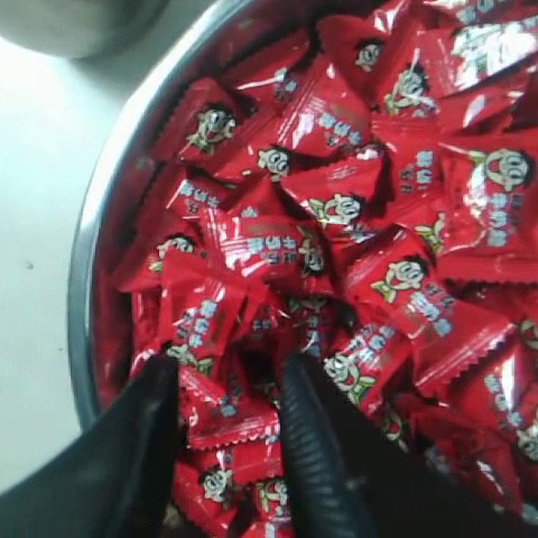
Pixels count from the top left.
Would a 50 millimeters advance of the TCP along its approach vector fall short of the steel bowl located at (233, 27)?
yes

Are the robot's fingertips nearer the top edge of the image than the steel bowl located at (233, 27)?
no

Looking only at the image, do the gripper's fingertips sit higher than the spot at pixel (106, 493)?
yes

